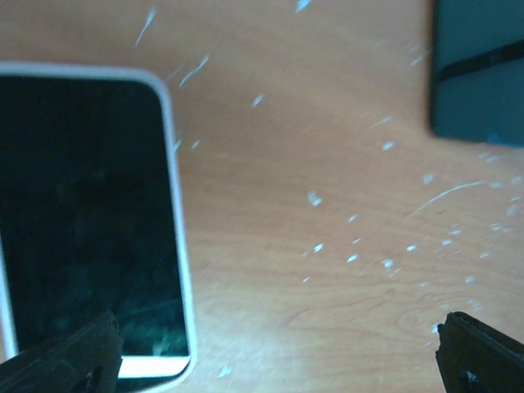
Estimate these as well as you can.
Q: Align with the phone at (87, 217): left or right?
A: For the phone at (87, 217), it's left.
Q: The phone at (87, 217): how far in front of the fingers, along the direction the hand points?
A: 6.0 centimeters in the pointing direction.
